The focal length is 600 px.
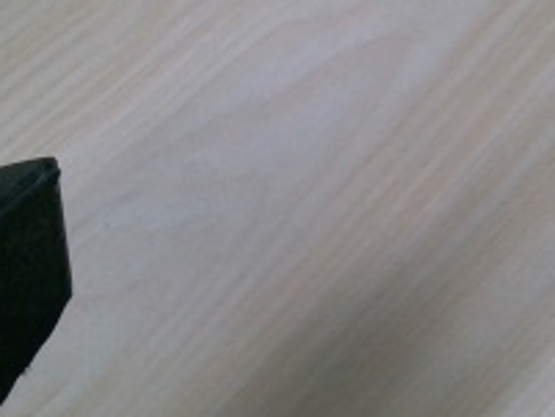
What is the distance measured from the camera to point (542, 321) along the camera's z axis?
0.476 ft

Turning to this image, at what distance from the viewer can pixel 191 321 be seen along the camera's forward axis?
0.155 meters

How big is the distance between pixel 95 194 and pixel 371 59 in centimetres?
8.5

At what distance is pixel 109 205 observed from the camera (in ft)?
0.543

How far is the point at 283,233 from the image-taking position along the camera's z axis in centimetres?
15.8

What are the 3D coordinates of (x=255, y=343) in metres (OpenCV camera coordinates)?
(-0.005, 0.034, 0.152)

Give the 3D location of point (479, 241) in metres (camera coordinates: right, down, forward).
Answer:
(0.052, 0.008, 0.152)

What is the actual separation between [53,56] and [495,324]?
14.4 cm

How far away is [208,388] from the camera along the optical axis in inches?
5.95

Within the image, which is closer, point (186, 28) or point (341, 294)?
point (341, 294)

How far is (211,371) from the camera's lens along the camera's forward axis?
152 mm

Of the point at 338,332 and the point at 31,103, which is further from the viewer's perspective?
the point at 31,103

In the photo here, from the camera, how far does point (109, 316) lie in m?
0.158

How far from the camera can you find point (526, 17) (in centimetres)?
16.5

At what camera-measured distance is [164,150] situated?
0.168m

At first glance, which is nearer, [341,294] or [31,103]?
[341,294]

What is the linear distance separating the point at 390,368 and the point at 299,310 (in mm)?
26

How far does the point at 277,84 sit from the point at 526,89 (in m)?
0.069

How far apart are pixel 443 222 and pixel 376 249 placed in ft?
0.061

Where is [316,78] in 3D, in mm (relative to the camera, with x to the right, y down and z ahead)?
(11, -37, 168)
